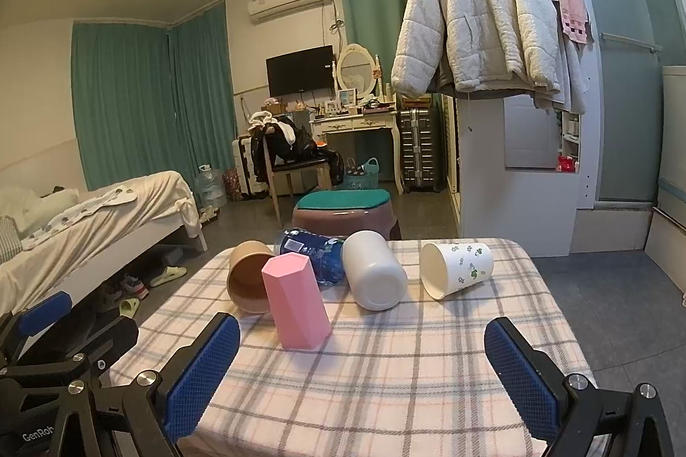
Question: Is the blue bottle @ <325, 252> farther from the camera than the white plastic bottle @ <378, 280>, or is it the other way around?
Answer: the blue bottle

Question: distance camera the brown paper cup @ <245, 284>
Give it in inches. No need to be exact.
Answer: 17 in

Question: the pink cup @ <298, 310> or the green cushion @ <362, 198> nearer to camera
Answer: the pink cup

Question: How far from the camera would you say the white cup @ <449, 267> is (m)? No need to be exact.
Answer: 0.33 m

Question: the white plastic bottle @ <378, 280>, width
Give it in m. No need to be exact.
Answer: 0.06 m

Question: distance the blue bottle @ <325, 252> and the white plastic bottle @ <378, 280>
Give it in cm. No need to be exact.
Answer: 9 cm

